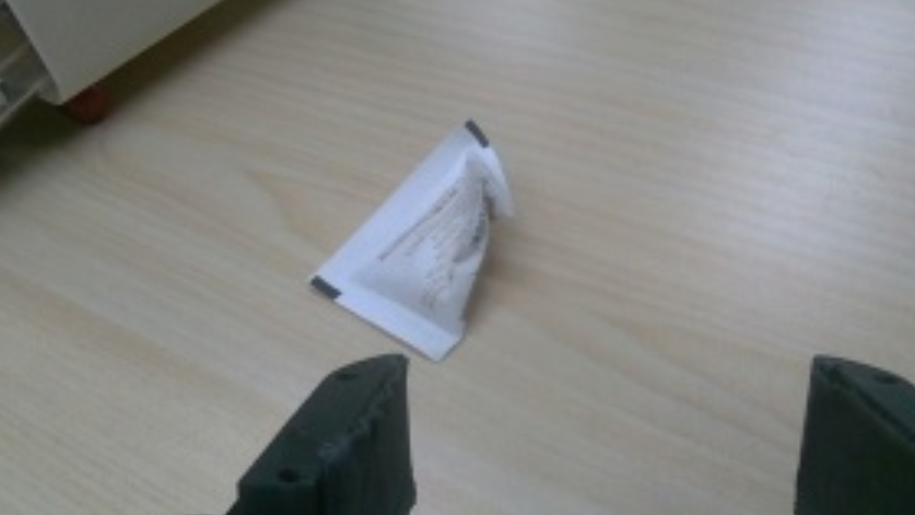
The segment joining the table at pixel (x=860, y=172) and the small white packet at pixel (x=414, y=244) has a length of 6 inches.
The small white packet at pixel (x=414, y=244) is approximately 2 inches in width.
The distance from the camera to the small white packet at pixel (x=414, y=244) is 8 inches.
